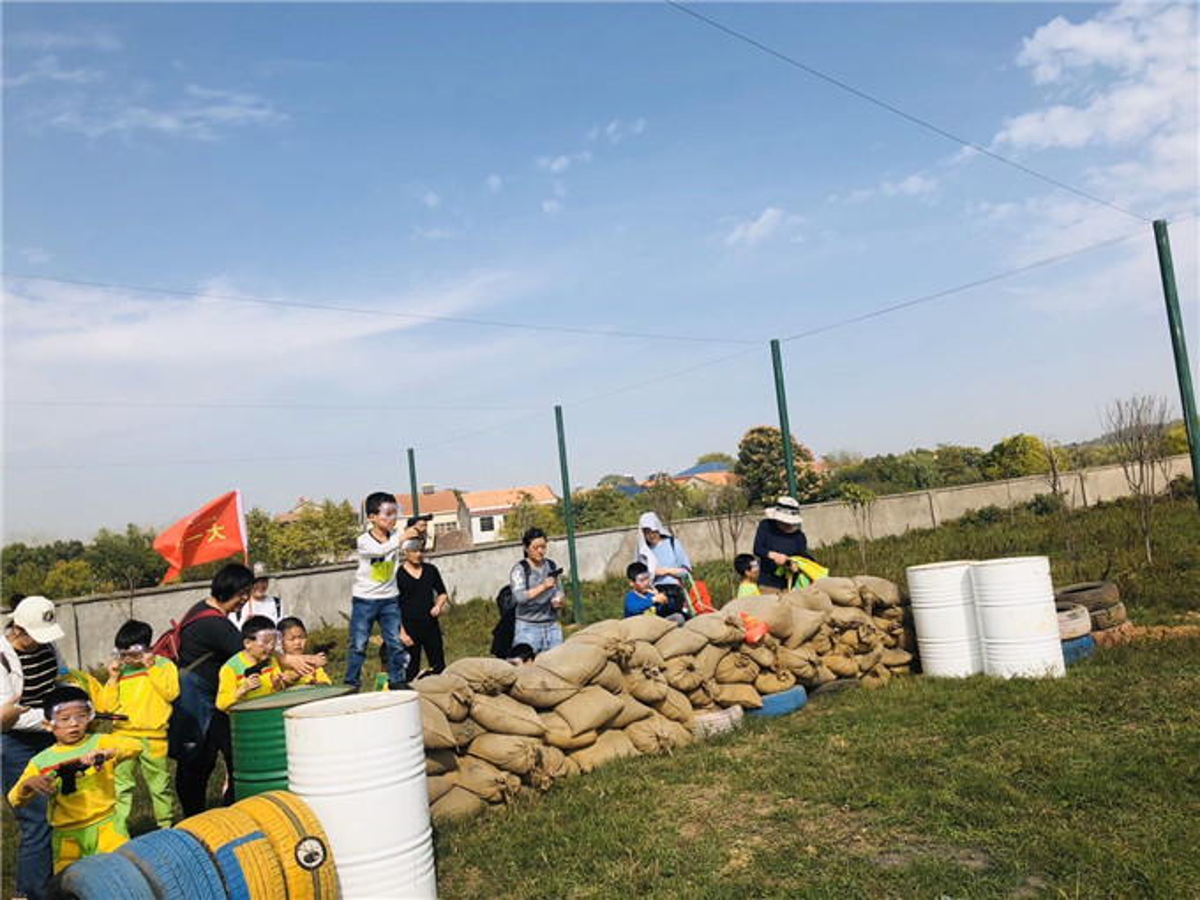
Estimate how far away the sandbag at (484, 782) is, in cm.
523.8
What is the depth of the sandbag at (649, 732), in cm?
608.6
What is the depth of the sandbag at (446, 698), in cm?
530.1
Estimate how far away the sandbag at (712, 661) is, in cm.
669.5
